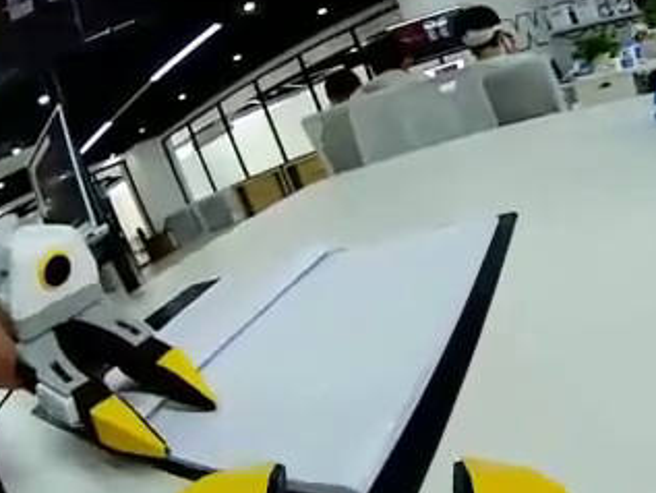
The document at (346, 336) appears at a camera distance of 274 millimetres.
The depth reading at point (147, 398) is 293 millimetres.
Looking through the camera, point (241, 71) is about 5179 millimetres away.
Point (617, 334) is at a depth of 163 millimetres.
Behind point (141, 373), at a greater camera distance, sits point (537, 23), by 3673 millimetres.
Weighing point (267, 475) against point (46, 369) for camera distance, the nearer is point (267, 475).
